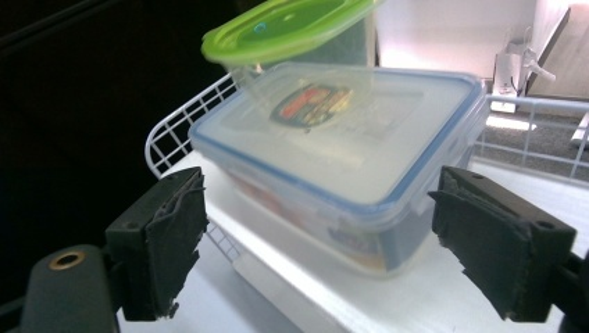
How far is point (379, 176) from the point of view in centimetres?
14.5

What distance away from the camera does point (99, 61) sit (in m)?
1.014

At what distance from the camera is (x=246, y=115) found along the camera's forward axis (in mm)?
234

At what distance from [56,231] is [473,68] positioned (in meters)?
1.867

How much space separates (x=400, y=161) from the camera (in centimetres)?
14.8

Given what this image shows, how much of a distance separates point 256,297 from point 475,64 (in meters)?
1.495

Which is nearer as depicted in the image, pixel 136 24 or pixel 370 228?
pixel 370 228

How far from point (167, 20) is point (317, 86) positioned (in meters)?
1.124

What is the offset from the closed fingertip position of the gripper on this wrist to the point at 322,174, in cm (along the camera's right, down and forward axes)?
(0.6, -0.2, 4.6)

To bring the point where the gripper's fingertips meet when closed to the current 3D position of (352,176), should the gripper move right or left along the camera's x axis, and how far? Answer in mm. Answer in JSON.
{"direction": "right", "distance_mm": 20}

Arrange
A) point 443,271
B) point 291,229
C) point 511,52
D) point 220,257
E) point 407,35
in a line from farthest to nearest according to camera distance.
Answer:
1. point 407,35
2. point 511,52
3. point 220,257
4. point 291,229
5. point 443,271

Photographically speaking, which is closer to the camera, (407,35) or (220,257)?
(220,257)

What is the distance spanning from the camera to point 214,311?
0.427 m

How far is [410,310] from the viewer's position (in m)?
0.158

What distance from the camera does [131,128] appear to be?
1145mm

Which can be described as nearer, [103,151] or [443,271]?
[443,271]

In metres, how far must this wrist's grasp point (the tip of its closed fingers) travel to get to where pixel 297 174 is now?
0.053

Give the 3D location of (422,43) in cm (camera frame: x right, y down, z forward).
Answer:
(64.8, -61.6, 150.9)

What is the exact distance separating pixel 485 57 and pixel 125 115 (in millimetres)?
1552

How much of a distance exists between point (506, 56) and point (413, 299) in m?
1.467

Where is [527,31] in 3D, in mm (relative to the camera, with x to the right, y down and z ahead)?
(955, -554, 1228)

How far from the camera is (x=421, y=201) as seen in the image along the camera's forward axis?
0.149 m

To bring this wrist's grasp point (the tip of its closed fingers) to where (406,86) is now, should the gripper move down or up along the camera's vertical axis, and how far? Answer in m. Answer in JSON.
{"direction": "up", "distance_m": 0.058}

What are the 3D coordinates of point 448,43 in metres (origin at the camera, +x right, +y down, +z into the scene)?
(0.736, -0.586, 1.434)

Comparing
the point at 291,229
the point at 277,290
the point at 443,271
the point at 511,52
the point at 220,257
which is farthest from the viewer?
the point at 511,52

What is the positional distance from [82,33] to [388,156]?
1.162 m

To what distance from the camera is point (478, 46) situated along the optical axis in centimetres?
136.0
